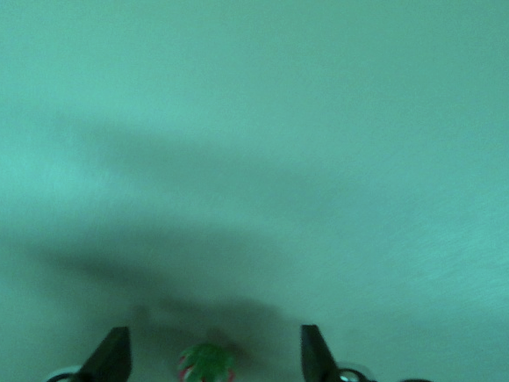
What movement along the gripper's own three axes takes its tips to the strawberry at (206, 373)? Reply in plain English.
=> The move is 6 mm left, 26 mm down and 10 mm forward.
